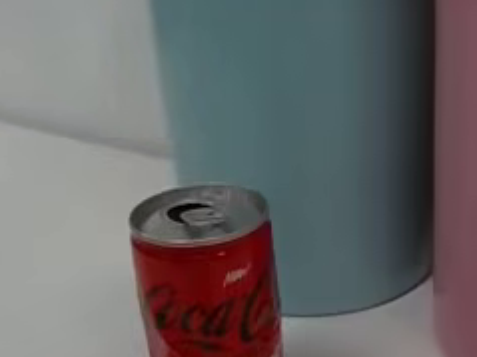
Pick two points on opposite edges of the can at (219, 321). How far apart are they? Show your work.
Physical span ≈ 5.0 cm
Opposite edges: (146, 329), (277, 315)
Span in pixels = √((277 − 146)² + (329 − 315)²) = 132 px
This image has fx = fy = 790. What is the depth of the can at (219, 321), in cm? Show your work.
Depth = focal length × physical span ÷ span in pixels = 790 × 5.0 ÷ 132 = 29.9 cm
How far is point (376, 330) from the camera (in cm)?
40.3
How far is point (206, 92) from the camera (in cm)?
37.3
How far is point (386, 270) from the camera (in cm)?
41.5
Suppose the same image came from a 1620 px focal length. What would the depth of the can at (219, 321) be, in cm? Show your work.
Depth = focal length × physical span ÷ span in pixels = 1620 × 5.0 ÷ 132 = 61.4 cm
